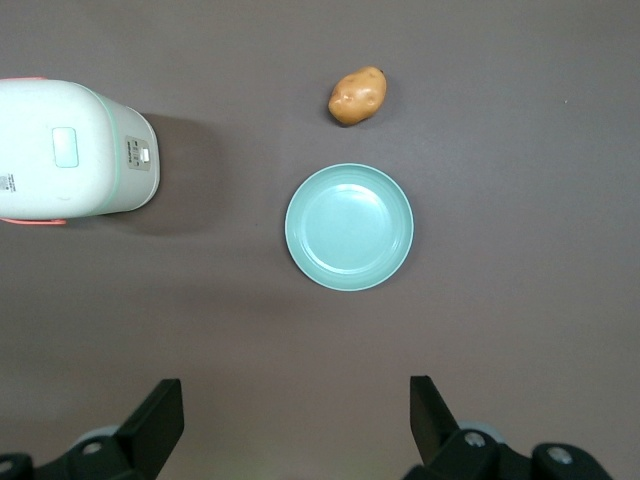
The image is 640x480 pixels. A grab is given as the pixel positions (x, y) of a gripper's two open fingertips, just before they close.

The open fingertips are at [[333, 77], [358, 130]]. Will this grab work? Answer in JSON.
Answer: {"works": true}

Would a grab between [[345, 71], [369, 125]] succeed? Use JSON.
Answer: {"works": true}

